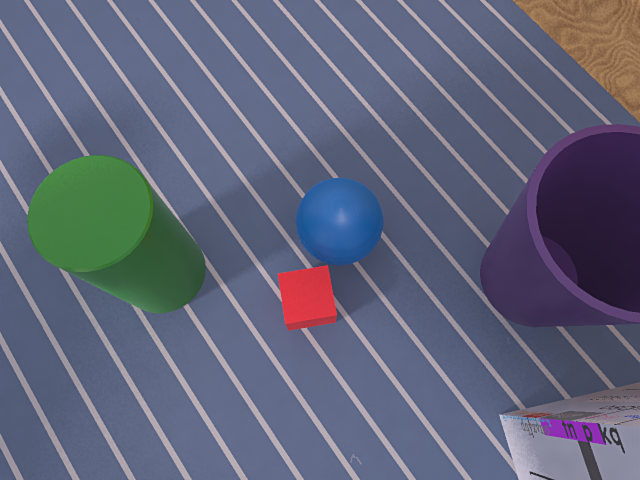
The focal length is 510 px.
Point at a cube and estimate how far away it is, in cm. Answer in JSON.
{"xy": [307, 298], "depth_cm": 21.7}
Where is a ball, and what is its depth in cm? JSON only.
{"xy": [339, 221], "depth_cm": 21.0}
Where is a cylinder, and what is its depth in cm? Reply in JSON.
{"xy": [115, 234], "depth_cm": 16.2}
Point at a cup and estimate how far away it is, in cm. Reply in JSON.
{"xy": [574, 234], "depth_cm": 23.1}
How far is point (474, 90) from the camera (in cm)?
27.4
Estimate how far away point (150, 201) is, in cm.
16.6
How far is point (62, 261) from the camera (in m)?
0.160
